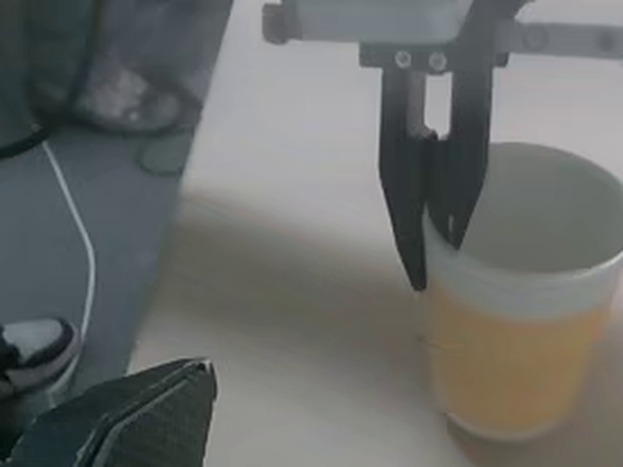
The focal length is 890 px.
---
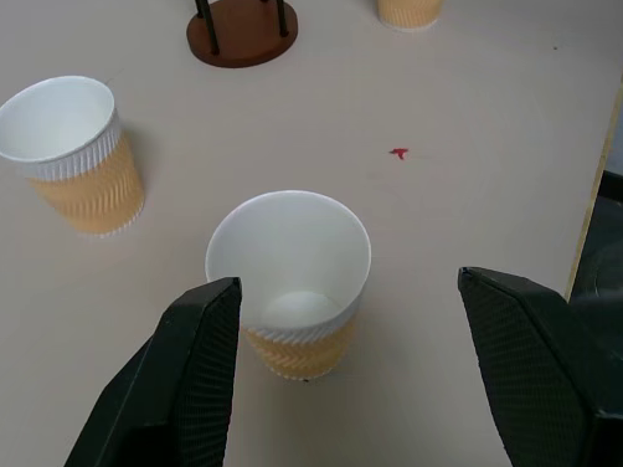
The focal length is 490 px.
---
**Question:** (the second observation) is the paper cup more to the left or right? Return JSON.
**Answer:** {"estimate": "left"}

